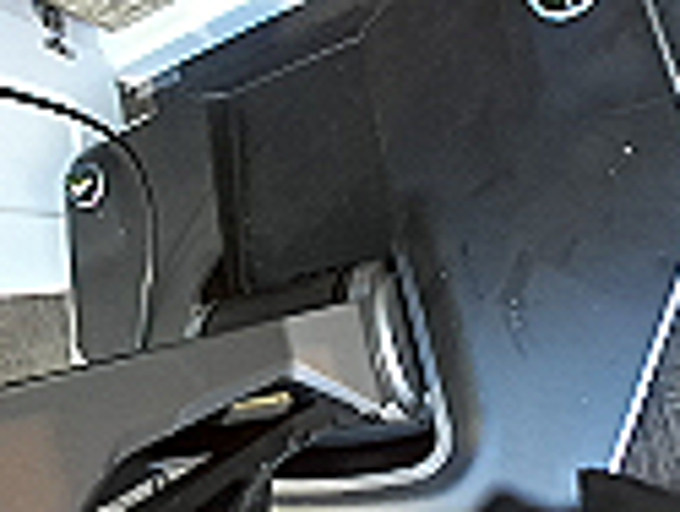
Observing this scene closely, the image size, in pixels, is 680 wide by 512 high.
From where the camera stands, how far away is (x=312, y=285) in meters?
0.38

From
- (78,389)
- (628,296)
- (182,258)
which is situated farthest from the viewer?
(182,258)

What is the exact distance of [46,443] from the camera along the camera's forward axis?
0.450ft

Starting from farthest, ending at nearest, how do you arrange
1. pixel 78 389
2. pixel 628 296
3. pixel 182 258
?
pixel 182 258 > pixel 628 296 > pixel 78 389

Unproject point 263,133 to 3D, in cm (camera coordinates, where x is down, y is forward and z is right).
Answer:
(-14.1, 55.1, -8.7)

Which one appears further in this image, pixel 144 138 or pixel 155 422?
pixel 144 138

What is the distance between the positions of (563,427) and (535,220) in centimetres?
16.3

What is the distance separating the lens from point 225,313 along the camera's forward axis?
15.75 inches

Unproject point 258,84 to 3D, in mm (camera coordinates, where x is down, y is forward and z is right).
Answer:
(-204, 569, -96)

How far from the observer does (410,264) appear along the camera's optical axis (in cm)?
38.3

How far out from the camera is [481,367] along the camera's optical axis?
0.39 m

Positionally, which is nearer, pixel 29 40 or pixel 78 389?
pixel 78 389

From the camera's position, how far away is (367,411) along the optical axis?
0.31m

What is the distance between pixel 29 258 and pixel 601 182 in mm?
665

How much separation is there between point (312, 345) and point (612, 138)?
28.4cm

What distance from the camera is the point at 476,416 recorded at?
387 mm

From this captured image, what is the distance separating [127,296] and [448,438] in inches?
15.26

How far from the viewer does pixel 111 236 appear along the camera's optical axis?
0.57m

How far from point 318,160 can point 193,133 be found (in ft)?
0.49

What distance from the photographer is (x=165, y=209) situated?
21.43 inches

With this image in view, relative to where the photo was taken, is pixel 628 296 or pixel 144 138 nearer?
pixel 628 296

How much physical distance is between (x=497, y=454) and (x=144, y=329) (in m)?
0.39

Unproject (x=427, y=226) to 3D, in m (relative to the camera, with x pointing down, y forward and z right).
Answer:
(-0.026, 0.419, 0.077)
